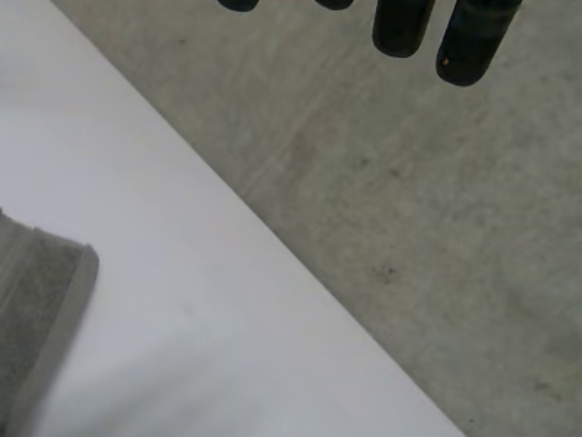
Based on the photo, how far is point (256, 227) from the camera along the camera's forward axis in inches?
30.02

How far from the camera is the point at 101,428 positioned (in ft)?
1.240

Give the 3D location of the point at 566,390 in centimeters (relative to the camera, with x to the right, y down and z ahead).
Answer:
(29.2, 18.4, 66.4)

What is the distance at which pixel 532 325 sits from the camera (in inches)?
26.30

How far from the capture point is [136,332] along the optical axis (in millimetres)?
467

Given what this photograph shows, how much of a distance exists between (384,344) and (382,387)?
0.081m

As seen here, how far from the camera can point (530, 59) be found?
2.077 ft

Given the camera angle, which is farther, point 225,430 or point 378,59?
point 378,59

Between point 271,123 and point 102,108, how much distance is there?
0.724ft

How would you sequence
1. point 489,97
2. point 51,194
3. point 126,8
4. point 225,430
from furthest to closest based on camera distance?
point 126,8, point 489,97, point 51,194, point 225,430

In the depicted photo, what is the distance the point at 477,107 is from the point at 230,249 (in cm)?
31.4

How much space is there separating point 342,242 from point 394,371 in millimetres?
166

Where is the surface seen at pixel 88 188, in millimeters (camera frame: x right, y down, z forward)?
(-208, -30, 579)

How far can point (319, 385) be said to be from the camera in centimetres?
58.4

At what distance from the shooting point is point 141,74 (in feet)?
2.756

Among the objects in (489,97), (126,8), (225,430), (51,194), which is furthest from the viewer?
(126,8)

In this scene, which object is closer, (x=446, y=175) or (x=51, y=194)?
(x=51, y=194)

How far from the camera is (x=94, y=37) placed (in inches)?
34.16

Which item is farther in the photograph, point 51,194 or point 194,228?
point 194,228

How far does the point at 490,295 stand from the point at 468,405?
0.135 meters

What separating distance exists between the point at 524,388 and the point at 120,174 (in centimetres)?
51.0

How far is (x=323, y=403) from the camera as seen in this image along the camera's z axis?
0.566 metres

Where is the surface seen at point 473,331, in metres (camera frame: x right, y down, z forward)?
(0.205, 0.128, 0.695)
